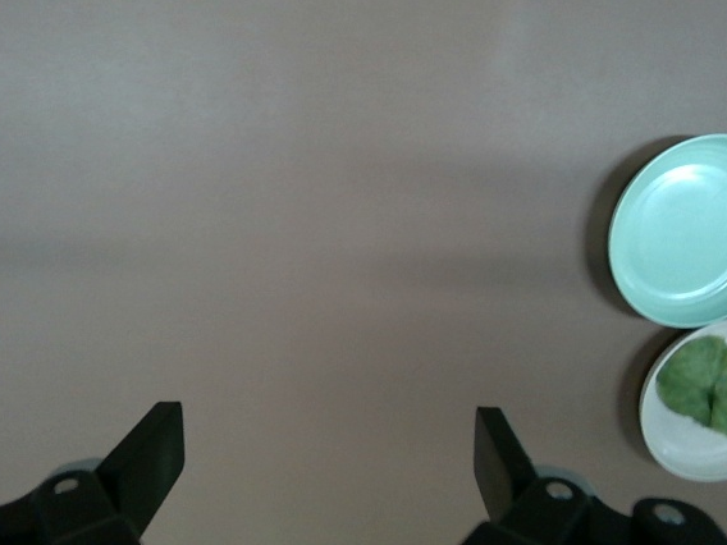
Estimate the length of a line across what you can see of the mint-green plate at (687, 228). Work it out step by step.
Actual size ≈ 19.3 cm
Opposite edges: (687, 141), (687, 326)
Apparent size = 326 − 141 = 185 px
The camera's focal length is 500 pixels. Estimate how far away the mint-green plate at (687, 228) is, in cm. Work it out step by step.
Depth = focal length × actual size ÷ apparent size = 500 × 19.3 ÷ 185 = 52.2 cm
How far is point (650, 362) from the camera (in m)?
0.553
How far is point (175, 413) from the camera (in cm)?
14.6
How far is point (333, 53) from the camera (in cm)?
45.2
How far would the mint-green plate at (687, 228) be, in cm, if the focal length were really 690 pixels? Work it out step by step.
Depth = focal length × actual size ÷ apparent size = 690 × 19.3 ÷ 185 = 72.0 cm
